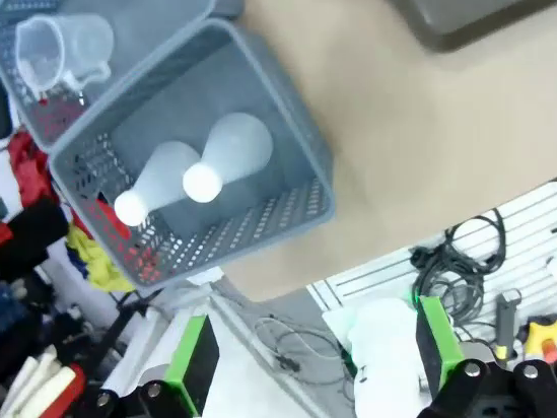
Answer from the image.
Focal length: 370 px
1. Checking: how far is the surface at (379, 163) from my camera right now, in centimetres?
45.6 centimetres
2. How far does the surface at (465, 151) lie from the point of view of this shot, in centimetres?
42.1 centimetres
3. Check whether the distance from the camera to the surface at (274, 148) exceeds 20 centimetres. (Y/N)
Y
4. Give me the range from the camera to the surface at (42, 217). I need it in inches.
52.4 inches
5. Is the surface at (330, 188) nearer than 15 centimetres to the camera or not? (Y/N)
N
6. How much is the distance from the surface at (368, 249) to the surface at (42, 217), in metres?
1.390 metres
